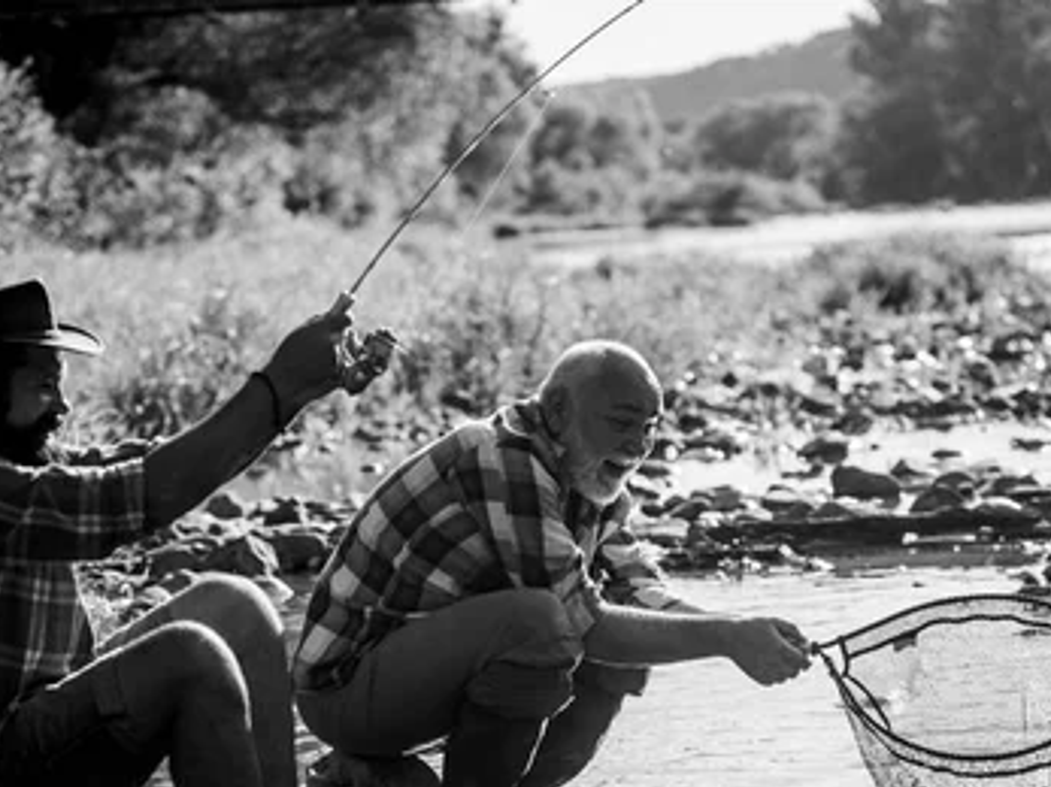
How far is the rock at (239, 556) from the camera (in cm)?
1075.0
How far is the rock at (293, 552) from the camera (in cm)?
1112.5
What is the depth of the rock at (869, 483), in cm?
1260.9
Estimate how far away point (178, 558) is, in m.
10.781
